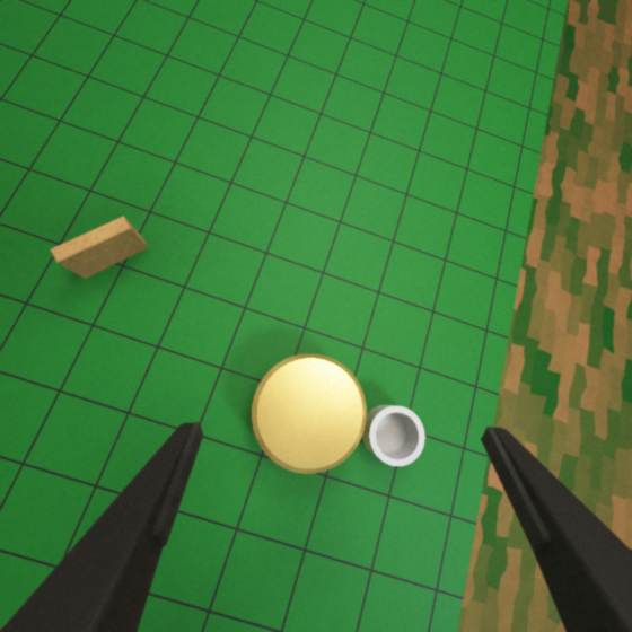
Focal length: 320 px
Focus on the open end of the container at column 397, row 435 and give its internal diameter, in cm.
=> 3
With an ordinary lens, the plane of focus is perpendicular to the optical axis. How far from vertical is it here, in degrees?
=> 76
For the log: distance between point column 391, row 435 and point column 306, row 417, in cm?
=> 8
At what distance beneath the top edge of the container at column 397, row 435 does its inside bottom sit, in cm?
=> 2
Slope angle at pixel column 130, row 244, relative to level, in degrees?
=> 90
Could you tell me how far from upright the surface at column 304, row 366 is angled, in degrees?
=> 90
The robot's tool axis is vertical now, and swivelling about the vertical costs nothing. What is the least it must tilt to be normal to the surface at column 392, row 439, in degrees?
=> 0
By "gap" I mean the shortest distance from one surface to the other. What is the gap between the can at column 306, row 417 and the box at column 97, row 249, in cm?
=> 15
